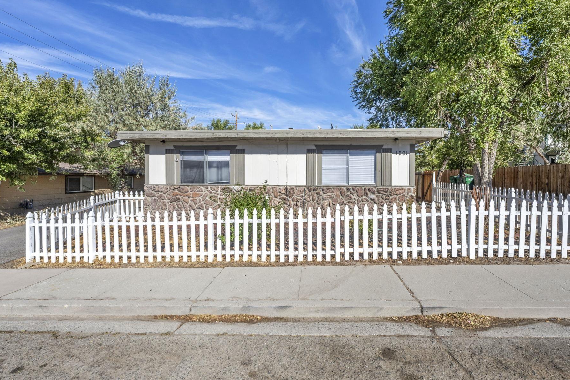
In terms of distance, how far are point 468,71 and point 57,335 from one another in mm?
10406

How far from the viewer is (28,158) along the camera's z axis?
10233 mm

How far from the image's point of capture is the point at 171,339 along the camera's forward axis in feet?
11.3

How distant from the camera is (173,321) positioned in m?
3.88

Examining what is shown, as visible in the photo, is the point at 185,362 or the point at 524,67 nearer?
the point at 185,362

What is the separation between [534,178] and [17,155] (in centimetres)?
2365

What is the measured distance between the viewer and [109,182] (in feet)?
60.3

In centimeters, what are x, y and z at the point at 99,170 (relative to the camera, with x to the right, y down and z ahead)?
(-1049, -113, 1733)

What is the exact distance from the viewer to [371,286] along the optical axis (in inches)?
173

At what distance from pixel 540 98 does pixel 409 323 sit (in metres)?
8.56

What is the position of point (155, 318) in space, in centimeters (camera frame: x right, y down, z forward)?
(-166, 165, 397)

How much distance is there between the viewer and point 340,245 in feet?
20.8

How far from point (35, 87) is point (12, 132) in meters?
3.23

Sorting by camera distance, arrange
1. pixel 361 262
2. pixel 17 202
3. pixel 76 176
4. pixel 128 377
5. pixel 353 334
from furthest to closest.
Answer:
pixel 76 176 > pixel 17 202 > pixel 361 262 > pixel 353 334 > pixel 128 377

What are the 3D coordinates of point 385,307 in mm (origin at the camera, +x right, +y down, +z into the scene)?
(1295, 1503, 3778)

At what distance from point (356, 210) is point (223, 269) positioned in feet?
8.70

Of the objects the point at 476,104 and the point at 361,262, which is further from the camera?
the point at 476,104

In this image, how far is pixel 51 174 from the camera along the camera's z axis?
14.6 meters

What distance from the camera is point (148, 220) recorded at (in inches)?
231

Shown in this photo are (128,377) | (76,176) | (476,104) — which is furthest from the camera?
(76,176)

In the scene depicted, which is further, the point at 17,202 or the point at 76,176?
the point at 76,176

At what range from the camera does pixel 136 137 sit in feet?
33.9

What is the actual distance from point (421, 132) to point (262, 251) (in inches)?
270
